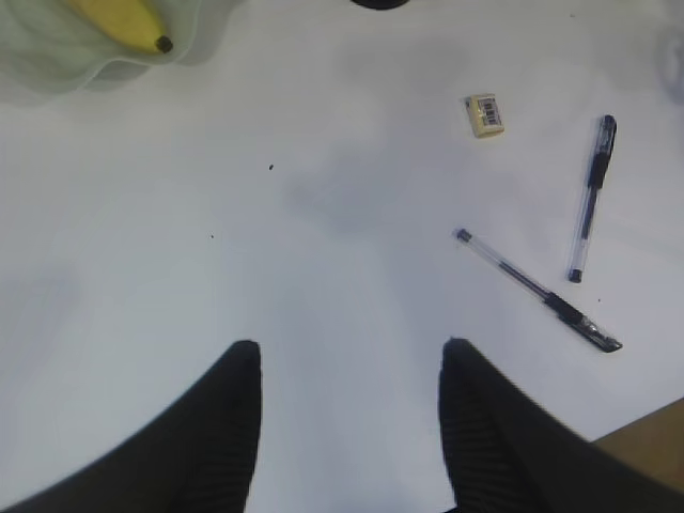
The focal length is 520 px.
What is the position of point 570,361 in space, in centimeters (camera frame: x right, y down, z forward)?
(17.1, 9.2, 39.7)

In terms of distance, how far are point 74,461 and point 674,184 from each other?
1.642 ft

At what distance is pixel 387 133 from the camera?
409 millimetres

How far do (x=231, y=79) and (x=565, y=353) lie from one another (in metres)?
0.323

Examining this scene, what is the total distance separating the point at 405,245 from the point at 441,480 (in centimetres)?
16.3

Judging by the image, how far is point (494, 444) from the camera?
0.279 ft

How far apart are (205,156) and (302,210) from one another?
0.078 m

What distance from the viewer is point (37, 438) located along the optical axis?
0.313 meters

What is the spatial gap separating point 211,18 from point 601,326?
0.379 m

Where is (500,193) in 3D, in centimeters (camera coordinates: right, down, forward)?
(12.6, -3.6, 41.8)

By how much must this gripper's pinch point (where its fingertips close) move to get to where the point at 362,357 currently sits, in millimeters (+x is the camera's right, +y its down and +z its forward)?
(12, 50, 244)

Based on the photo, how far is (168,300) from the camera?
0.346 metres

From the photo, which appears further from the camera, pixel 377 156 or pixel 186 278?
pixel 377 156

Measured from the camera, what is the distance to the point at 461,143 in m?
0.420

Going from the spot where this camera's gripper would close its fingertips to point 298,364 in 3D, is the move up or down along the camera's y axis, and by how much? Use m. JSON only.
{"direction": "down", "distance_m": 0.053}

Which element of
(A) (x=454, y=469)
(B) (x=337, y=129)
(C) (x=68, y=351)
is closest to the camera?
(A) (x=454, y=469)

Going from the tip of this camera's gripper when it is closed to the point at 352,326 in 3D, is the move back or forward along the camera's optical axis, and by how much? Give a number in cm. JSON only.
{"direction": "forward", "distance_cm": 24.7}

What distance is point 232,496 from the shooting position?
0.307 ft

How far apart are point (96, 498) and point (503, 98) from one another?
436mm

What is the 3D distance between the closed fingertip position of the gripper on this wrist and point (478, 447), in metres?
0.035

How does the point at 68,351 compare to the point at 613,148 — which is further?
the point at 613,148

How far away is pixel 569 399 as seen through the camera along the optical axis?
1.280ft

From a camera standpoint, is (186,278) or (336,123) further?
(336,123)

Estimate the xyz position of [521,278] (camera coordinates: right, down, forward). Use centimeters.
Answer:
(13.7, 3.0, 40.4)

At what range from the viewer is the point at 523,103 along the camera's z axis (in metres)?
0.442

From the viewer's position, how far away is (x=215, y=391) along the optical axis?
0.305 ft

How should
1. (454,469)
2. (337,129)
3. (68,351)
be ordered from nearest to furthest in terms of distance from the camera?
(454,469), (68,351), (337,129)
